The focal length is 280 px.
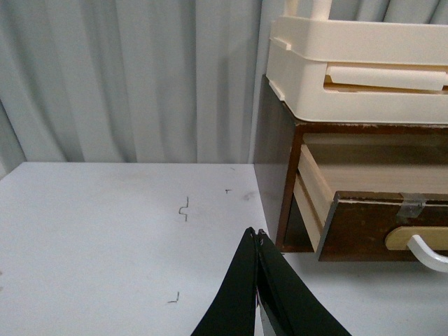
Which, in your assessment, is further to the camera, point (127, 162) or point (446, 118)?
point (127, 162)

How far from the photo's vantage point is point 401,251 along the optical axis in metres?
0.260

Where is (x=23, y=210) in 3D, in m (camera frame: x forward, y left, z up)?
(0.519, 0.376, -0.072)

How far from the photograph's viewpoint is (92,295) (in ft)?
1.227

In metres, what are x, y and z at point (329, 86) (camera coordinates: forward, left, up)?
(0.317, -0.120, 0.098)

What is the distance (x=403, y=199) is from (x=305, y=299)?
0.678ft

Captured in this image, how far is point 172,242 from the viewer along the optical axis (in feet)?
1.506

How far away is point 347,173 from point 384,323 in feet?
0.639

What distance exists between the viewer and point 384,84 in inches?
11.96

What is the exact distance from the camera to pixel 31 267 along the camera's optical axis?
410 mm

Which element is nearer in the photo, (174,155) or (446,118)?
(446,118)

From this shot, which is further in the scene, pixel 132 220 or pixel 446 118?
pixel 132 220

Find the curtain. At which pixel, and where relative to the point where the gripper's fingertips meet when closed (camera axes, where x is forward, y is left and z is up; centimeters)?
(140,78), offset (45.1, 17.5, 20.8)

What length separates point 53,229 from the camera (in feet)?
1.573

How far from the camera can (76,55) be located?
1.717 ft

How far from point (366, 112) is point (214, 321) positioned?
32.9cm

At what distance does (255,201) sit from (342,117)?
0.272 meters

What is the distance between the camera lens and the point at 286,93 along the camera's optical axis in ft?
1.228
